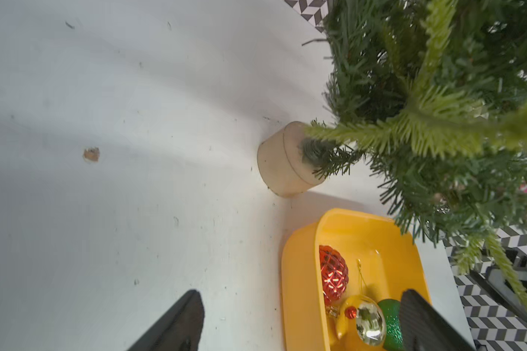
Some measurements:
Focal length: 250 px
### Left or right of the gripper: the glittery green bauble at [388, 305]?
right

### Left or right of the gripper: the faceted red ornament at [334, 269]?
right

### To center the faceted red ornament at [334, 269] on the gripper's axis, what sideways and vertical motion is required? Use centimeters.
right: 5.6, down: 14.4

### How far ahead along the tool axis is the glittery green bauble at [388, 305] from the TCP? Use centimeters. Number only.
15.5

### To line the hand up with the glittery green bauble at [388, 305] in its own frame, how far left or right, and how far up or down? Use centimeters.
right: 14.4, down: 24.2

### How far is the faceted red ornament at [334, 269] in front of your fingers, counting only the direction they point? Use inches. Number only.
5.1

